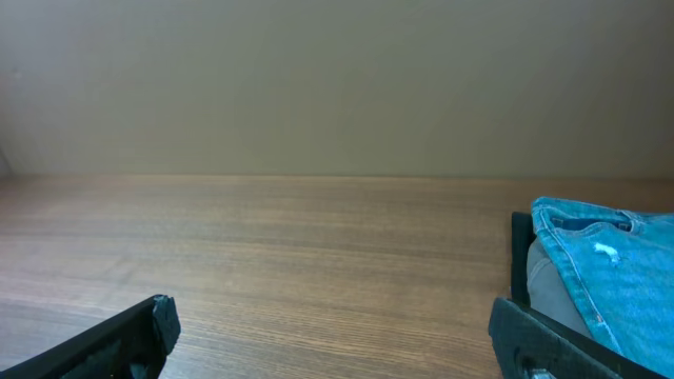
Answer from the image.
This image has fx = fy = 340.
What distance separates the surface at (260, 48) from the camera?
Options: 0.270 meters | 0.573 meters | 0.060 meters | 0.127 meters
0.573 meters
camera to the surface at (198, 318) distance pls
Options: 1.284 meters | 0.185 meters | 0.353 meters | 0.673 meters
0.353 meters
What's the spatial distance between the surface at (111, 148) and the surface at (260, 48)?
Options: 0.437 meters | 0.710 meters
0.437 meters
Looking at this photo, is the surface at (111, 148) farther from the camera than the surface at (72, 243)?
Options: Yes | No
Yes
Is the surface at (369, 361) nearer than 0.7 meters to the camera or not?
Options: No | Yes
Yes
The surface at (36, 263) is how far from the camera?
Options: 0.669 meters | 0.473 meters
0.473 meters
